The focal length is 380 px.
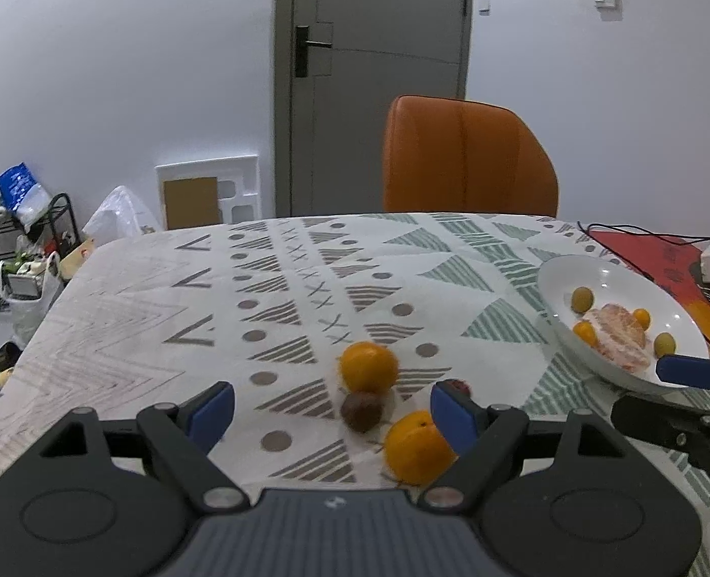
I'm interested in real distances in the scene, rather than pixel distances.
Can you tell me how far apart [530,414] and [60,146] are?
6.221 feet

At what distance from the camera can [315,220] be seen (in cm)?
47.9

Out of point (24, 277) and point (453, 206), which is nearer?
point (453, 206)

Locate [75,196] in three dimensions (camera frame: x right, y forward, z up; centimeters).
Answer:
(-129.1, 136.2, 44.1)

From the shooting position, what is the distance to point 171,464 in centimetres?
6.4

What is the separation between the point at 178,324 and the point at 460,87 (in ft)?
5.766

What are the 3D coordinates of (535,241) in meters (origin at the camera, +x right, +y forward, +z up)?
(0.248, 0.473, 0.066)

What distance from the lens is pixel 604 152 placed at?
35.79 inches

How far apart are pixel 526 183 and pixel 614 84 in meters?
0.509

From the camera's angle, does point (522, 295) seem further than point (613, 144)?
No

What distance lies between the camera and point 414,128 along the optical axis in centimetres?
69.6

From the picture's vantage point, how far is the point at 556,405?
23.9 cm

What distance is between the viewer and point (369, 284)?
0.342m

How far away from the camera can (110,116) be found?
1.248 meters

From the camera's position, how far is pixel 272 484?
184 millimetres

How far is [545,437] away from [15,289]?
1.778 metres

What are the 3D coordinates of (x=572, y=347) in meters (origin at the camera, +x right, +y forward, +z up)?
(0.177, 0.266, -0.046)

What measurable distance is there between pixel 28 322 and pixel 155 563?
170.1 cm

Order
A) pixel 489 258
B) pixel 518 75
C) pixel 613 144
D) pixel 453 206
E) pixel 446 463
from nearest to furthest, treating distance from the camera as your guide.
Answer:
pixel 446 463
pixel 489 258
pixel 453 206
pixel 613 144
pixel 518 75

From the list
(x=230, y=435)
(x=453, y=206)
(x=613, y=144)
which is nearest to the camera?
(x=230, y=435)

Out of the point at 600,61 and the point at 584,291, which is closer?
the point at 584,291

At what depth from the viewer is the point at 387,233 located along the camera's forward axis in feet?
1.500

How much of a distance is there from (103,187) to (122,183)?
0.338 feet
